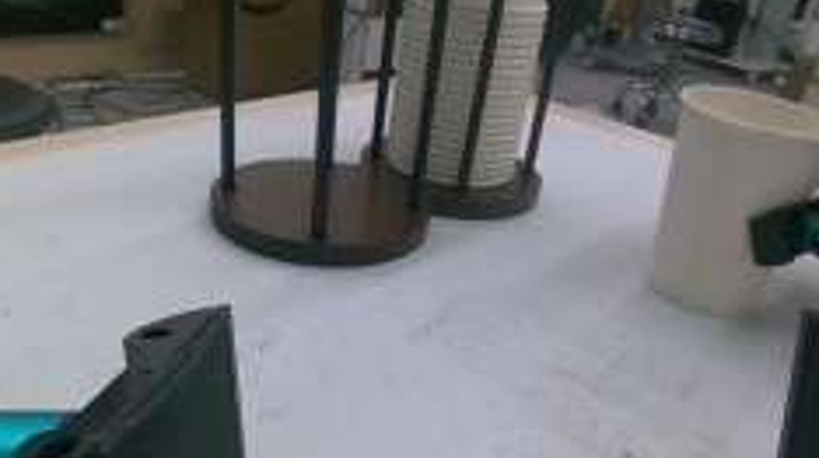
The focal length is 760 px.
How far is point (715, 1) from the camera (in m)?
4.470
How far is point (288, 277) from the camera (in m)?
0.327
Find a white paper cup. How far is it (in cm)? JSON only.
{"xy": [757, 141], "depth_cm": 31.6}
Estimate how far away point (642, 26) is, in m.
4.379
